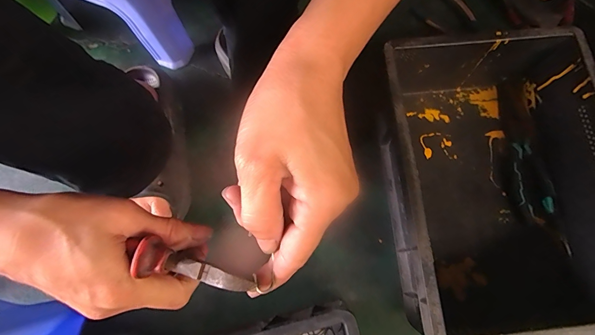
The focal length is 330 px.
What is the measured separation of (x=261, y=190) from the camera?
0.161m

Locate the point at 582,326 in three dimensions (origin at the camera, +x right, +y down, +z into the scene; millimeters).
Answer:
(267, 149, 294)

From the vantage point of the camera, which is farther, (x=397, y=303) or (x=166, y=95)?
(x=166, y=95)

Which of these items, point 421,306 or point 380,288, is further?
point 380,288

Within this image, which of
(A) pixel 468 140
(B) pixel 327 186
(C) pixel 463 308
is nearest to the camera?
(B) pixel 327 186

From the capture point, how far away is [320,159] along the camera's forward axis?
6.18 inches

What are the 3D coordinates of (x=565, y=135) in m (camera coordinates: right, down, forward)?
(0.358, -0.043, 0.415)

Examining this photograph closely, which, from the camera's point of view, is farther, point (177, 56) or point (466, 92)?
point (177, 56)

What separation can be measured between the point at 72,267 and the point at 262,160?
0.413 ft

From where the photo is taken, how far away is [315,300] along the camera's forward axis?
0.438 m

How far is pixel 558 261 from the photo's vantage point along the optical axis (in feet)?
1.338

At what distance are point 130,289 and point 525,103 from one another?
53.7 centimetres

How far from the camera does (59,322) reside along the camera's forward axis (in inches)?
16.69

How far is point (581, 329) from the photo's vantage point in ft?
0.962

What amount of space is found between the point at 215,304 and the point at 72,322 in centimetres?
17.2

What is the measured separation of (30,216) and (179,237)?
0.077 metres

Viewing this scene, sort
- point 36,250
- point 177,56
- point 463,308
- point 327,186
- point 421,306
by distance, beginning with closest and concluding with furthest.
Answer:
1. point 327,186
2. point 36,250
3. point 421,306
4. point 463,308
5. point 177,56

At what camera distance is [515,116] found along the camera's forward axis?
1.539ft

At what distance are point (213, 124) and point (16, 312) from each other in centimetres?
32.1

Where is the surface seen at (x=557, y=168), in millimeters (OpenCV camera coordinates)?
(357, 2, 429)

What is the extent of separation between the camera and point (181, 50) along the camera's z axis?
53.0 cm

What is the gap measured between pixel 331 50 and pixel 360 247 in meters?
0.346

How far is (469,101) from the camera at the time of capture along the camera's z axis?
482 mm
